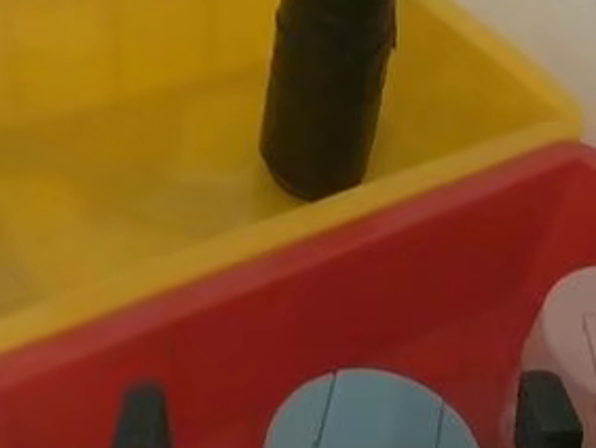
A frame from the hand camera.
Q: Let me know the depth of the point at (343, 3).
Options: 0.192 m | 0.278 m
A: 0.278 m
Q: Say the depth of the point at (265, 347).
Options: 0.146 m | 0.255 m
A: 0.255 m
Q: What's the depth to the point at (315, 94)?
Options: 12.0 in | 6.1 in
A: 12.0 in
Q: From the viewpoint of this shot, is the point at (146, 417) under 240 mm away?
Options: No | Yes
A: Yes
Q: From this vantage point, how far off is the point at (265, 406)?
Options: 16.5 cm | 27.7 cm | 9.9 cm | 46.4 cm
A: 27.7 cm
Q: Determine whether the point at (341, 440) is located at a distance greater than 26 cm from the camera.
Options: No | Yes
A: No
